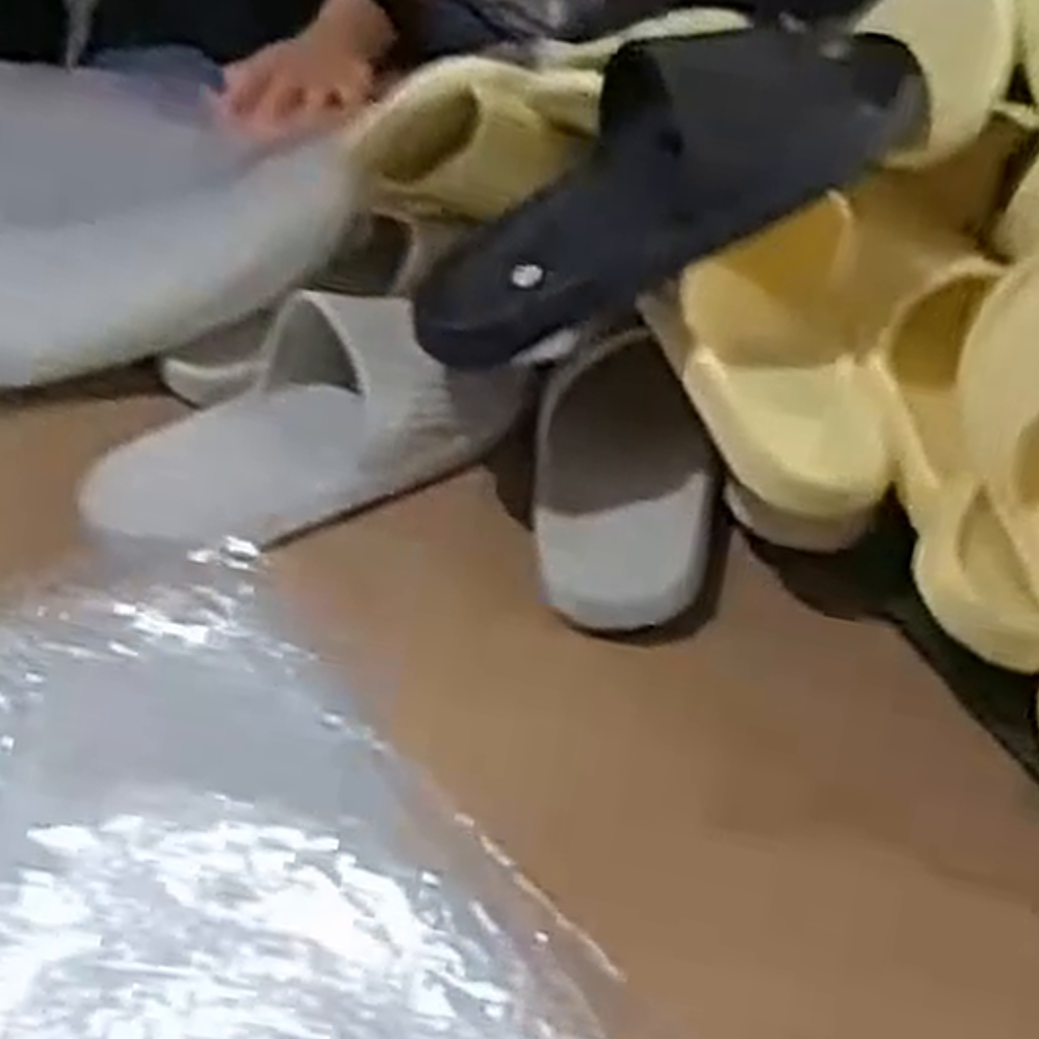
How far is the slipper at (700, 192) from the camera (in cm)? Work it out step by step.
Edges: (412, 321), (901, 42)
True span across the line of sight ≈ 28.4 cm
Span in the image = √((901 - 412)² + (321 - 42)²) = 563 px
Focal length ≈ 1530 px
Distance = focal length × true span / span in the image = 1530 × 28.4 / 563 = 77.2 cm
